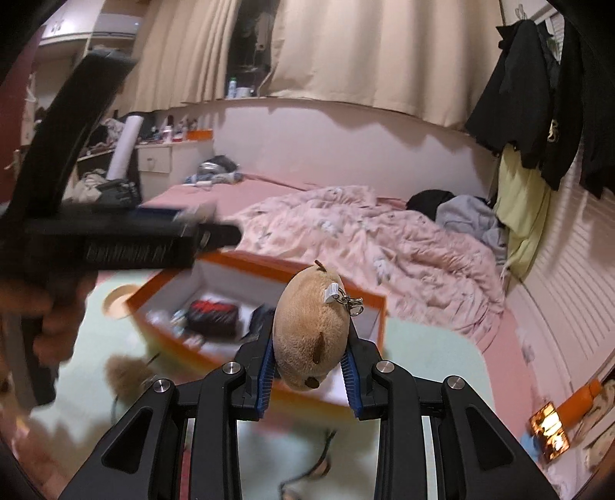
The spot at column 411, row 276 is at a depth of 684mm.
The z-distance from the camera to the spot at column 248, row 183 is 1408mm.
The spot at column 140, row 355 is at a depth of 199mm.
Looking at the spot at column 319, row 162 and the spot at column 258, row 205, the camera sits closer to the spot at column 258, row 205.
Comparing the spot at column 309, row 415 and the spot at column 261, row 162, the smaller distance from the camera belongs to the spot at column 309, row 415.
Measured point to point, the spot at column 261, row 162 and the spot at column 258, row 205 are 675mm apart.
Taking depth into account, the spot at column 309, row 415 and the spot at column 411, row 276 are 610mm apart.
